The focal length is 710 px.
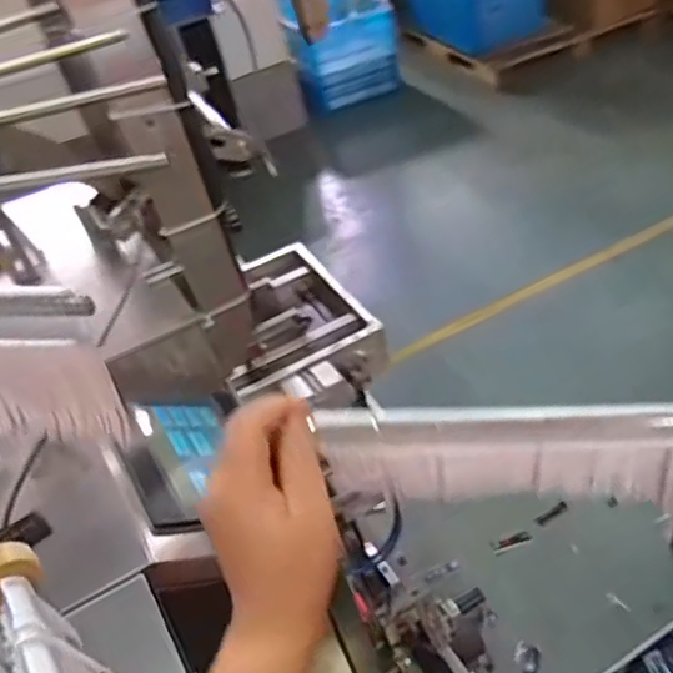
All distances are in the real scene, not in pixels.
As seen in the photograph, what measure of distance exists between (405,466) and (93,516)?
1.079 ft

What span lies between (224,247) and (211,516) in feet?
1.50

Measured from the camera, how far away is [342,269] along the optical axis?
2.98 metres

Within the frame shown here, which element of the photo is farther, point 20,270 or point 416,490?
point 20,270

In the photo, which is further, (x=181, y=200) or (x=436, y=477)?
(x=181, y=200)

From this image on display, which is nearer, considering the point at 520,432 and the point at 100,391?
the point at 100,391

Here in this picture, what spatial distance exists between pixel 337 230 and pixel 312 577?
2.62 m

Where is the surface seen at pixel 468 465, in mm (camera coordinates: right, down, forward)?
(78, 77, 407)

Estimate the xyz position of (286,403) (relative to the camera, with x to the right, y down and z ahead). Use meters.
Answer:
(-0.024, 0.036, 0.373)

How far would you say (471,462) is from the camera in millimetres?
406

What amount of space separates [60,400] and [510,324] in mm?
2285

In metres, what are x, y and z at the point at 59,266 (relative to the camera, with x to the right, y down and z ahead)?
(-0.322, -0.078, 0.920)

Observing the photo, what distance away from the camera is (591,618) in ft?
5.02

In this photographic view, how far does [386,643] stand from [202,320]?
2.012ft

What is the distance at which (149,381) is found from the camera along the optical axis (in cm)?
75.0

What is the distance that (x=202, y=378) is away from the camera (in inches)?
31.51

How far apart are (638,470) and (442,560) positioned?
1331mm

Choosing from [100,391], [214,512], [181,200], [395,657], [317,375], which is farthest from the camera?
[395,657]

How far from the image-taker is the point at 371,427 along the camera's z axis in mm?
390

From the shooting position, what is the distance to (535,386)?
2476 millimetres

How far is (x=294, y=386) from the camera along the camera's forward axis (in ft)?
3.06

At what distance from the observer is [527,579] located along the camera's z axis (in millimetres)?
1594

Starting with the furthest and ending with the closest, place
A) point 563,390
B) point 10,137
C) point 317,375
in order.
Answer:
point 563,390, point 317,375, point 10,137
